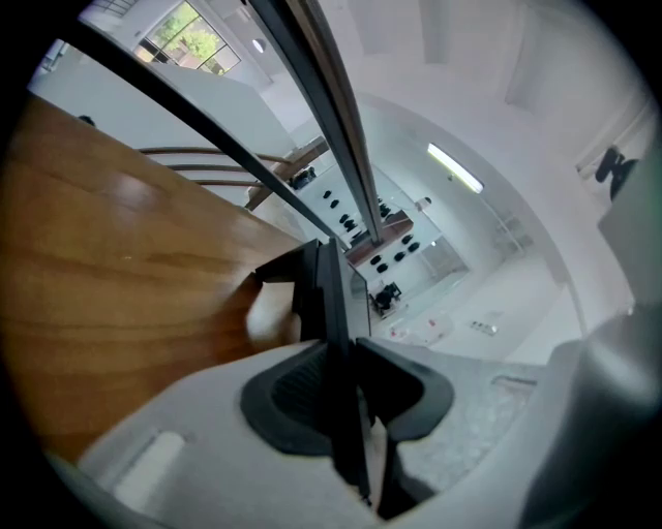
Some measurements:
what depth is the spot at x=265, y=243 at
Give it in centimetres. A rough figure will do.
Approx. 26 cm.

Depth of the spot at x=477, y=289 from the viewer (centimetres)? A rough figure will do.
Approx. 246 cm.

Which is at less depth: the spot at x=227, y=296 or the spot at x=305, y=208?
The spot at x=227, y=296.

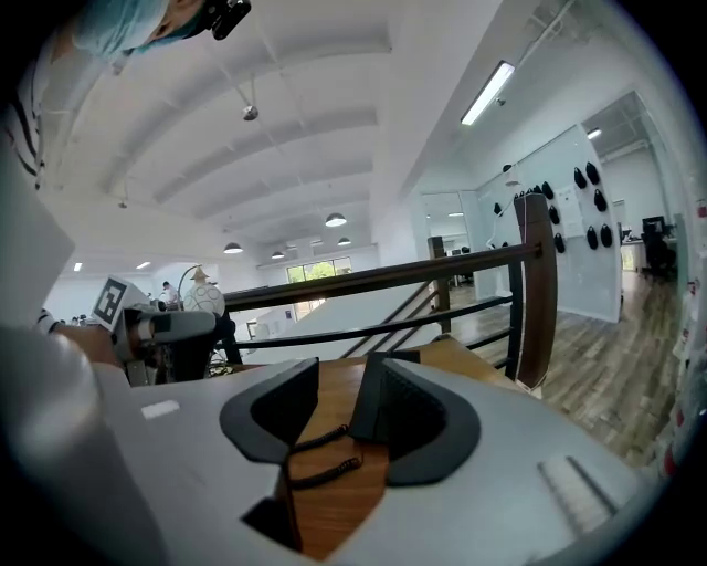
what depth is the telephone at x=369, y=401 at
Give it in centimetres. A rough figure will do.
Approx. 30 cm.

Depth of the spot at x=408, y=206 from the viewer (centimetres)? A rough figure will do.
Approx. 321 cm.

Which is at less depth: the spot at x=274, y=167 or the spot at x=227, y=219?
The spot at x=274, y=167.

